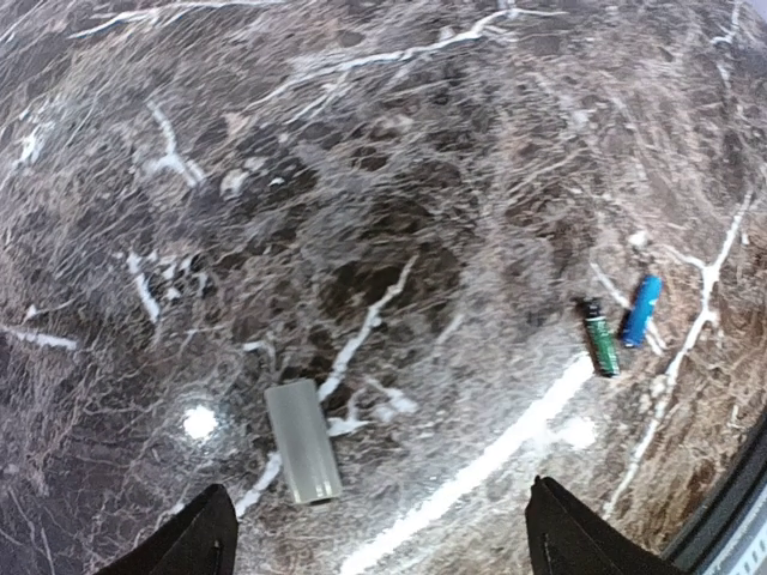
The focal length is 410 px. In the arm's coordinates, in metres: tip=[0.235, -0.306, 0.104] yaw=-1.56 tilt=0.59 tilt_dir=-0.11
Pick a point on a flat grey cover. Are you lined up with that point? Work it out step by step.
Flat grey cover: pixel (303, 441)
Where the gripper would land: (367, 440)
Error right in the image ≈ -0.028 m
Error up in the image ≈ 0.001 m
Image right, in the arm's axes = (cos(yaw), sin(yaw)) = (cos(-1.56), sin(-1.56)) = (0.011, -1.000)
Image up, in the arm's axes = (-sin(yaw), cos(yaw)) = (1.000, 0.011)
Move = error right · image right + error up · image up = -0.028 · (0.011, -1.000) + 0.001 · (1.000, 0.011) = (0.001, 0.028) m
Goal = tip + move = (0.235, -0.306) + (0.001, 0.028) = (0.236, -0.278) m
Length of the move = √(0.001² + 0.028²) = 0.028 m
Lined up (within 0.02 m)? 0.028 ≥ 0.02, so no
